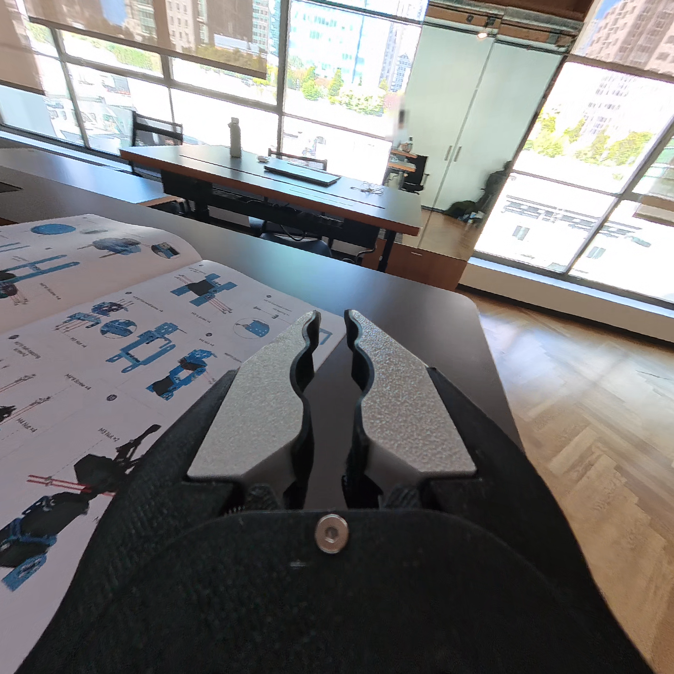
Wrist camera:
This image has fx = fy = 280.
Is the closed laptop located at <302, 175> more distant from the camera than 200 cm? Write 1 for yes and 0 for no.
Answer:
0
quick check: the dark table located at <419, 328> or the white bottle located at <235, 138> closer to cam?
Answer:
the dark table
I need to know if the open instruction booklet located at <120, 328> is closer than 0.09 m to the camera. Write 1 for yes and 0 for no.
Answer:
0
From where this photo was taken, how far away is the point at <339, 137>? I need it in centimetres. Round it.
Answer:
289 cm
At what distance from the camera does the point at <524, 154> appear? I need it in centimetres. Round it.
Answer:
259 cm
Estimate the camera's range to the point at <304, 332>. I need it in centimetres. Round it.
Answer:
11 cm
